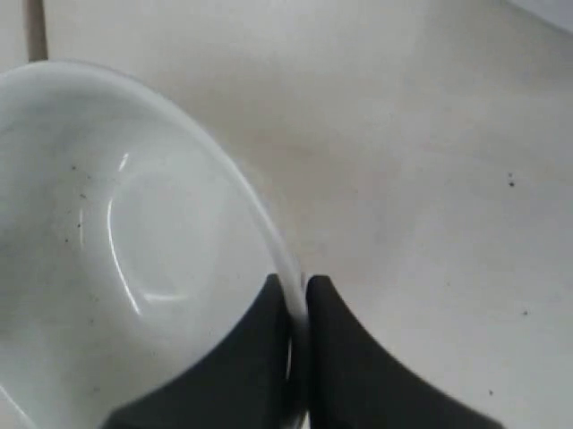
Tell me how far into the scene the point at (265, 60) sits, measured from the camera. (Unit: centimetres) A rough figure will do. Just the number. 17
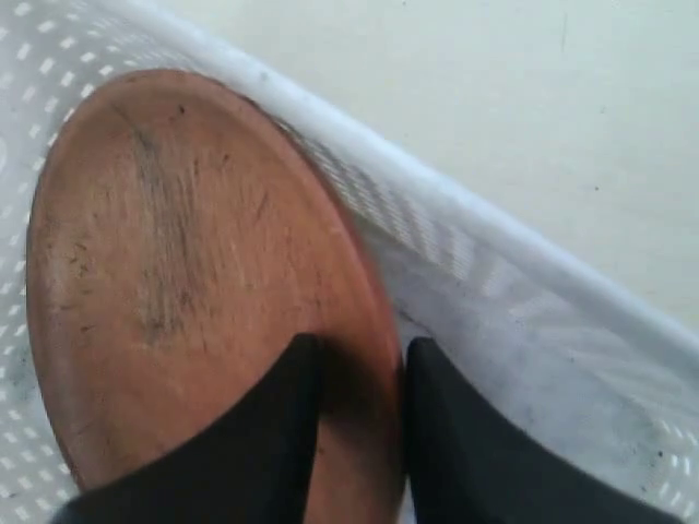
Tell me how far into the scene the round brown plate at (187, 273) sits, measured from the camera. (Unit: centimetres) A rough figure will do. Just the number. 14
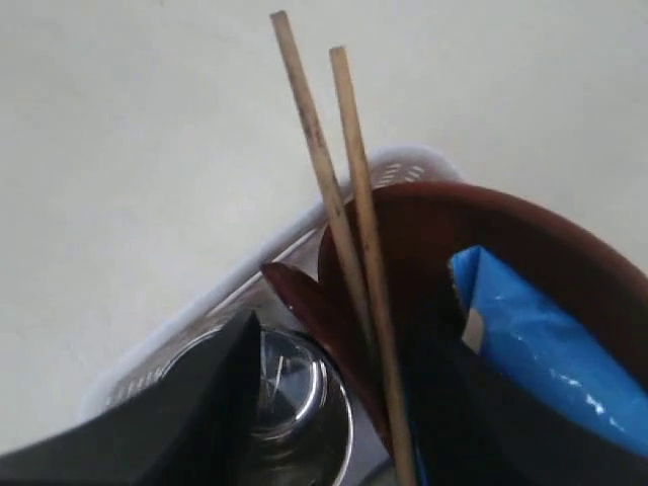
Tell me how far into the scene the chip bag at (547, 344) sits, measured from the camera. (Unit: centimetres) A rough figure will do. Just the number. 11
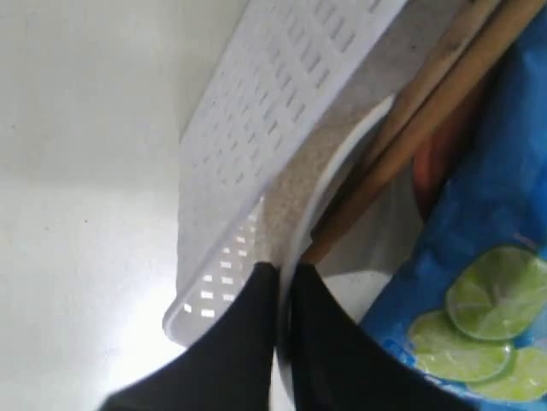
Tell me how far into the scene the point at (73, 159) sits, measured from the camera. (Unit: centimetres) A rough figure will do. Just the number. 19
